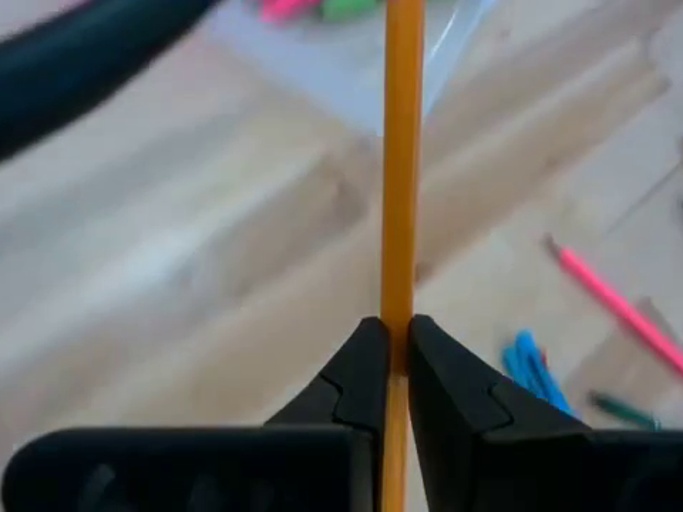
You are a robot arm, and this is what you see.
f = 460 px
The camera sees point 188,251 at a depth of eight inches.
Subtracting the depth of the orange pencil at 400,158 from that of point 652,209 gives eight inches.
Point 527,191 lies at a distance from the orange pencil at 400,158 of about eight inches.
In camera coordinates, point 191,120 has a depth of nine inches.
